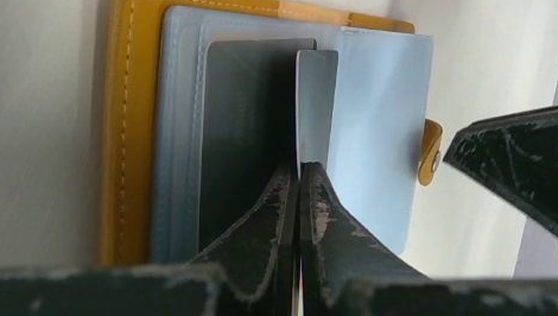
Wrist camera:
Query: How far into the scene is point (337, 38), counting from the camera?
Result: 17.0 cm
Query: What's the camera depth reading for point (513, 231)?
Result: 58.3 cm
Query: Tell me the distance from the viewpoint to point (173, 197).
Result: 11.8 cm
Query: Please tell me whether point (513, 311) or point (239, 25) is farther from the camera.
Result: point (239, 25)
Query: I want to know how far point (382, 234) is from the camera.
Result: 22.0 cm
